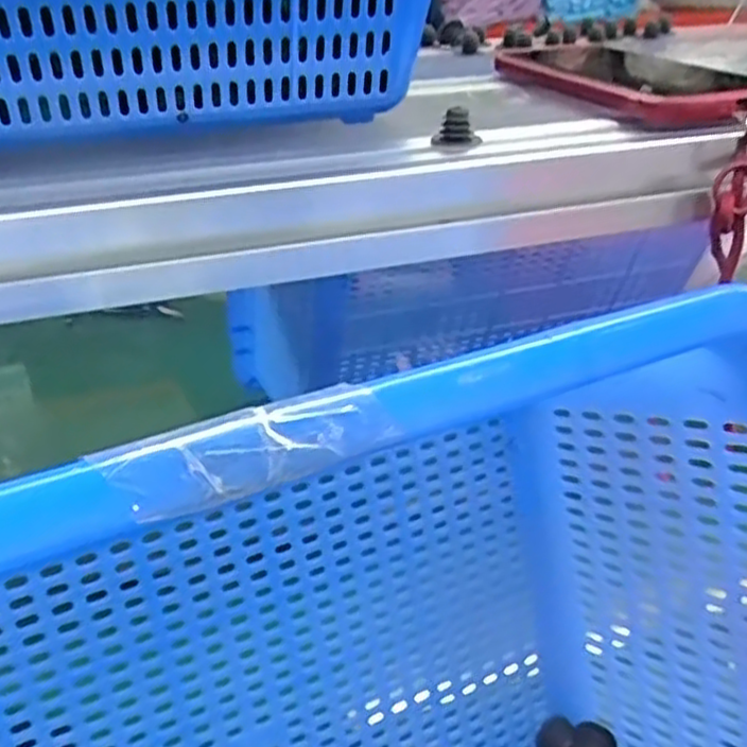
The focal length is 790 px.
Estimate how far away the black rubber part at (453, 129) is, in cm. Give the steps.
Edge pixels: (430, 141), (481, 141)
Actual size ≈ 2.1 cm
Apparent size = 481 − 430 = 51 px
Depth = focal length × actual size ÷ apparent size = 790 × 2.1 ÷ 51 = 32.5 cm
